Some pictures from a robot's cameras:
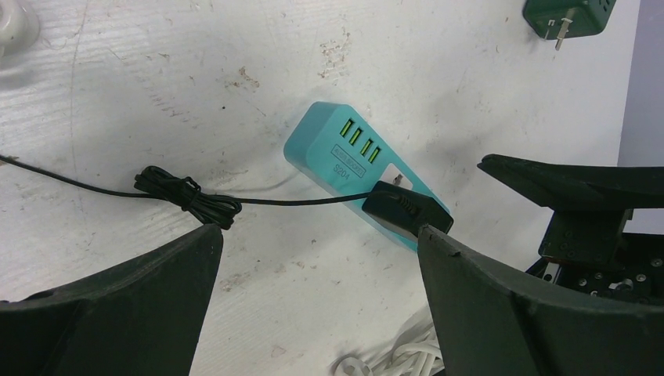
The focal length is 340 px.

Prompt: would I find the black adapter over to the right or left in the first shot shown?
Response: Right

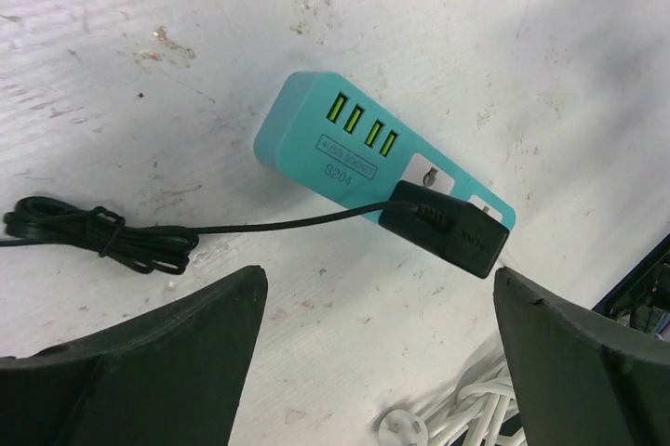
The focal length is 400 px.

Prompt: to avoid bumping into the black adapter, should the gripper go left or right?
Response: Left

